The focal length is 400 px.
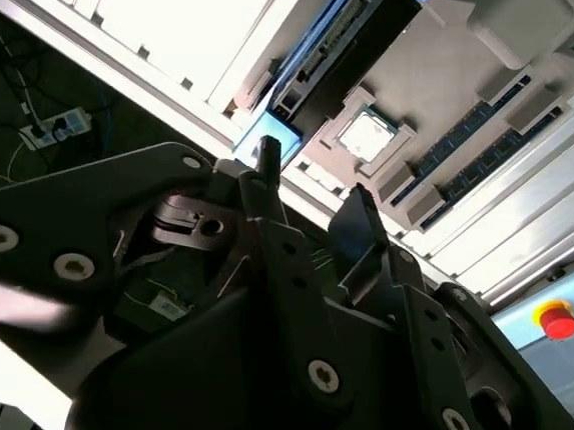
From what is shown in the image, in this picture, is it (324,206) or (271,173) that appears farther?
(324,206)

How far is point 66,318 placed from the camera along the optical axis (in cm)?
6.2

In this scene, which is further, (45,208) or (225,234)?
(225,234)

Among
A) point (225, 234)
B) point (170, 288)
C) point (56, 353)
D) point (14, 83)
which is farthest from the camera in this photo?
point (170, 288)

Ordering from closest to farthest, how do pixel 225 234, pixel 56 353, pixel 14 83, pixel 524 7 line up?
pixel 56 353, pixel 225 234, pixel 524 7, pixel 14 83

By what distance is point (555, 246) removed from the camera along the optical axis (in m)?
0.382

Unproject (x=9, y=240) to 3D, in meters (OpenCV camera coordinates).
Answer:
(-0.045, 0.004, 0.063)

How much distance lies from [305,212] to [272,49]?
14.9 cm

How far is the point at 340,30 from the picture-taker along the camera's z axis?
153 millimetres

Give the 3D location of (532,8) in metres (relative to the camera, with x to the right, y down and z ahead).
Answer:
(0.095, -0.080, 0.151)

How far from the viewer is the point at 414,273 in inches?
4.62

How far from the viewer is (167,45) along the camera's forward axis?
304 mm

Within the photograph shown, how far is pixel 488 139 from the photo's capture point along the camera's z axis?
32.2 centimetres

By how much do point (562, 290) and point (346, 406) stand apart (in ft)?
1.304

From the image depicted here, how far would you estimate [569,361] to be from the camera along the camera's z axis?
42.0 cm

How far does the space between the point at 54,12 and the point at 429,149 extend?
311 millimetres

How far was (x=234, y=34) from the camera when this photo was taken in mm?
297

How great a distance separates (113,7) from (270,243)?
0.288 metres

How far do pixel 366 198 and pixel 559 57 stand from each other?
0.240 m

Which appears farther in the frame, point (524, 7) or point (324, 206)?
point (324, 206)

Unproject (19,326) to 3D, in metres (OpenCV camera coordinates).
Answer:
(-0.042, 0.017, 0.062)

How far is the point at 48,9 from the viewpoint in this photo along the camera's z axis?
0.294 m
